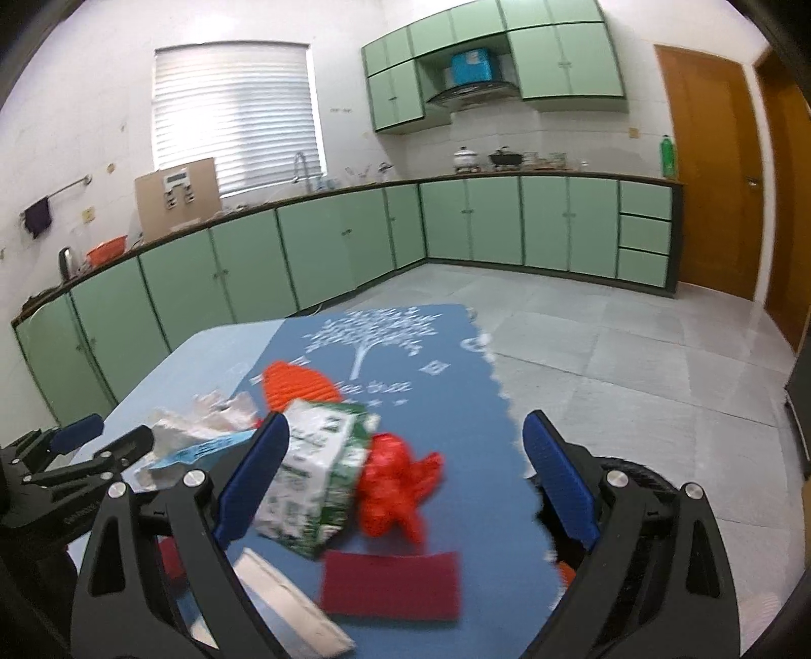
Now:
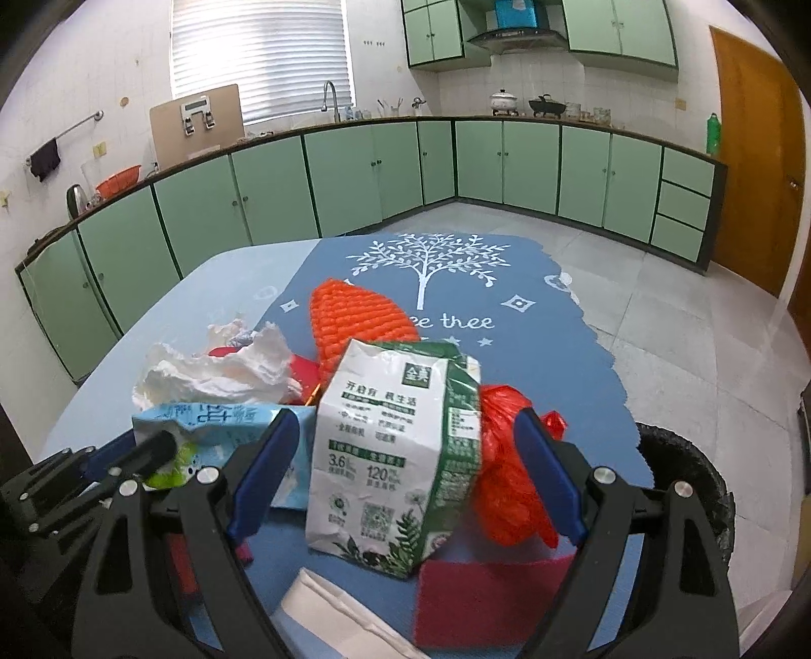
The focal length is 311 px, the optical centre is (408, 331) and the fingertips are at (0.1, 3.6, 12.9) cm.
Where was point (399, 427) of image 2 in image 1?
[309, 453]
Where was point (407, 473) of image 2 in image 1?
[310, 482]
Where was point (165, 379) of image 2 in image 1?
[166, 431]
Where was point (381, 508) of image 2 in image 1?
[295, 504]
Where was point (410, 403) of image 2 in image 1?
[323, 441]
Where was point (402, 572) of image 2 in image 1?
[309, 551]
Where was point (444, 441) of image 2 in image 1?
[335, 465]
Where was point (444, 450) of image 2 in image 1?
[334, 470]
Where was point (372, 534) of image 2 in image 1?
[289, 521]
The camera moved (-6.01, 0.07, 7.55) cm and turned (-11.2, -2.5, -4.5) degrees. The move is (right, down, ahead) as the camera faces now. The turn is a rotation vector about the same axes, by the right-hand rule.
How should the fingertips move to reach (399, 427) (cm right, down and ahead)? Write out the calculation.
In image 1: (309, 453)
Lens distortion: too large to triangulate
Depth by eye ≈ 12.5 cm
Right of the camera = (x − centre x) × depth / focal length = (399 − 408) × 12.5 / 311 = -0.4 cm
Down from the camera = (y − centre y) × depth / focal length = (427 − 331) × 12.5 / 311 = 3.9 cm
From the fingertips = (right, down, depth) − fingertips = (-0.4, 3.9, 12.5) − (0.1, 3.6, 12.9) = (-0.5, 0.3, -0.4) cm
Between the fingers? yes
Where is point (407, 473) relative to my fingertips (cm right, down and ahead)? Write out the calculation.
In image 1: (310, 482)
Lens distortion: too large to triangulate
Depth by eye ≈ 11.9 cm
Right of the camera ≈ 0.0 cm
Down from the camera ≈ 5.8 cm
From the fingertips = (right, down, depth) − fingertips = (0.0, 5.8, 11.9) − (0.1, 3.6, 12.9) = (-0.1, 2.2, -1.0) cm
Between the fingers? no
